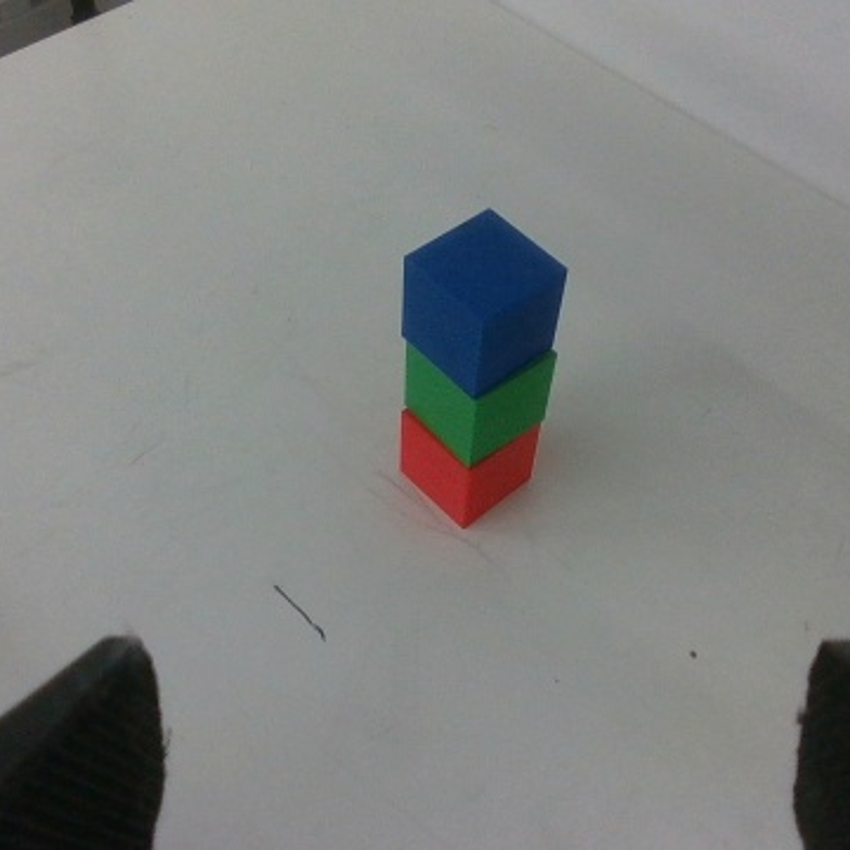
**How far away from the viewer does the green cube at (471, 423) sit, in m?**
0.475 meters.

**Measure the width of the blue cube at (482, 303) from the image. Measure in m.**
0.070 meters.

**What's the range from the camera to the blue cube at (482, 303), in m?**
0.420 meters.

